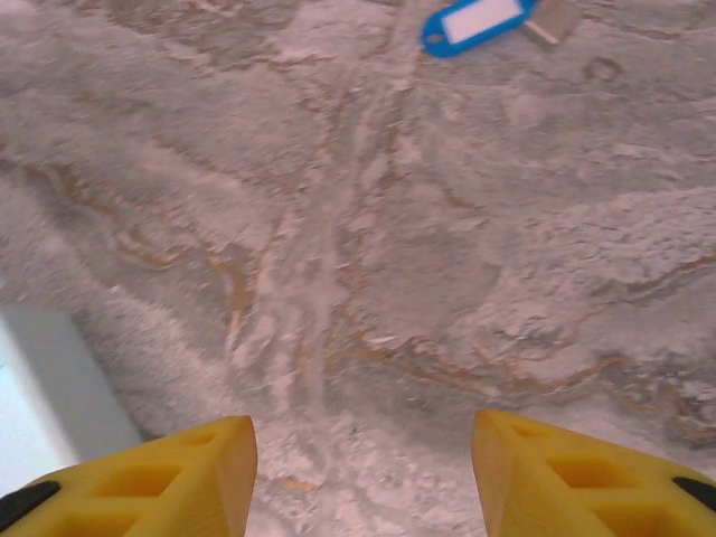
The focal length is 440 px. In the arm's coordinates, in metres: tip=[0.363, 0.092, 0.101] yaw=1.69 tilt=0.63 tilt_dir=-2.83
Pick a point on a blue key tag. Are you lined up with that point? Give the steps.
Blue key tag: pixel (468, 22)
Going straight down, the gripper lands at: (392, 393)
Offset right in the image ~ 0.038 m
Offset up in the image ~ 0.155 m
Image right, in the arm's axes = (cos(yaw), sin(yaw)) = (cos(1.69), sin(1.69)) = (-0.119, 0.993)
Image up, in the arm's axes = (-sin(yaw), cos(yaw)) = (-0.993, -0.119)
Move = offset right * image right + offset up * image up = 0.038 * (-0.119, 0.993) + 0.155 * (-0.993, -0.119) = (-0.158, 0.019) m
Goal = tip + move = (0.363, 0.092) + (-0.158, 0.019) = (0.205, 0.111) m
Distance to move = sqrt((-0.158)**2 + 0.019**2) = 0.159 m
Lined up (within 0.02 m)? 0.159 >= 0.02, so no
